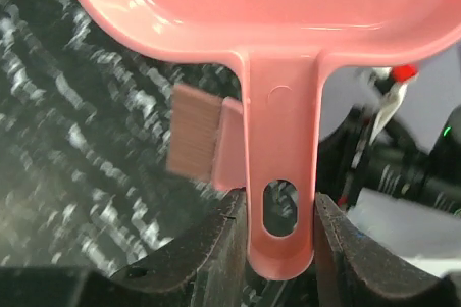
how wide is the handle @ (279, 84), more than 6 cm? no
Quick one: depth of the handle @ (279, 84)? 131 mm
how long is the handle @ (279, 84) 78 mm
